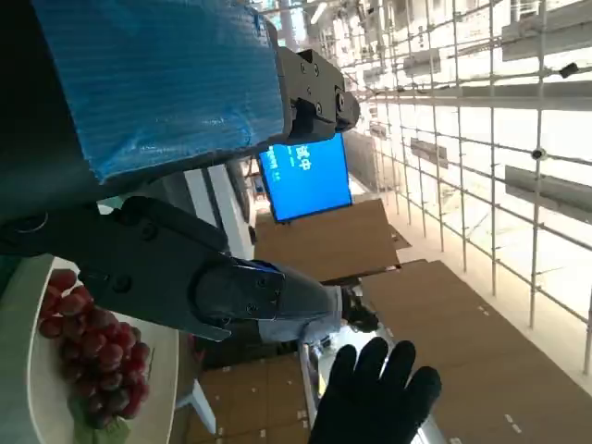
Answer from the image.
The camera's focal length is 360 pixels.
Is it the case that the point at 569,388 is closer to the camera than the point at 131,388? Write 1 for yes and 0 for no. Answer: 0
How much distance separates the camera from the point at 341,270? Answer in centimetres. Tell me briefly. Answer: The distance from the camera to the point at 341,270 is 375 cm.
Does the point at 399,168 fall at a range of less than 260 cm from the camera? Write 1 for yes and 0 for no. Answer: 0
The point at 556,284 vs the point at 37,265: is the first one farther from the camera? Write 1 for yes and 0 for no. Answer: 1
Find the distance between the point at 279,174 and the camera. Answer in centimetres. Tell me briefly. Answer: From the lens, the point at 279,174 is about 149 cm away.
how far is the point at 131,388 from the point at 569,388 in real life
Answer in centimetres. Tell me briefly. Answer: The distance separating the point at 569,388 and the point at 131,388 is roughly 255 cm.
